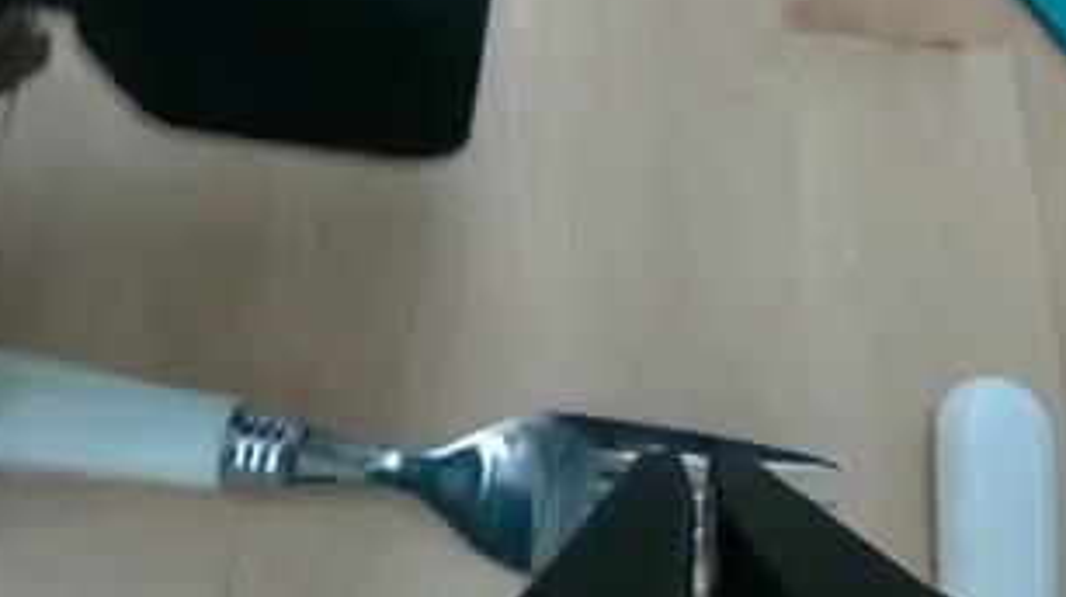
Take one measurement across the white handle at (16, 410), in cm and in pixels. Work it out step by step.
Real size ~ 1.8 cm
Endpoints: (9, 471), (24, 354)
Size in the image = sqrt((24 - 9)**2 + (471 - 354)**2) = 118 px
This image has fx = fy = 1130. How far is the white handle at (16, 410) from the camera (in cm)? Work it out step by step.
Distance = focal length * real size / size in the image = 1130 * 1.8 / 118 = 17.2 cm
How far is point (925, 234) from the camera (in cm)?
19.1
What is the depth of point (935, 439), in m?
0.18
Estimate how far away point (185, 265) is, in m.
0.18
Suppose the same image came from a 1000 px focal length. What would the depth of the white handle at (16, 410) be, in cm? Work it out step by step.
Distance = focal length * real size / size in the image = 1000 * 1.8 / 118 = 15.3 cm
